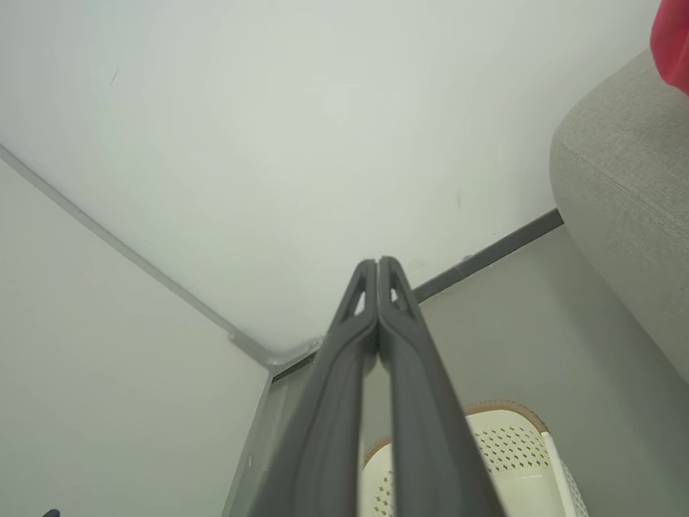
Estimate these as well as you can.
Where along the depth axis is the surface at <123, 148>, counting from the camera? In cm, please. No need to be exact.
83
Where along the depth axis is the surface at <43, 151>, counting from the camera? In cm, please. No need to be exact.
84
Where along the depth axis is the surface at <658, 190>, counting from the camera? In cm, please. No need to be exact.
27
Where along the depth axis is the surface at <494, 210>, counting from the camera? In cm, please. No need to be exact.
81
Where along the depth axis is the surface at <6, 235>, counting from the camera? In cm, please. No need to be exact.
77
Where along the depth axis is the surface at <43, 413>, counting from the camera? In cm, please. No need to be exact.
67
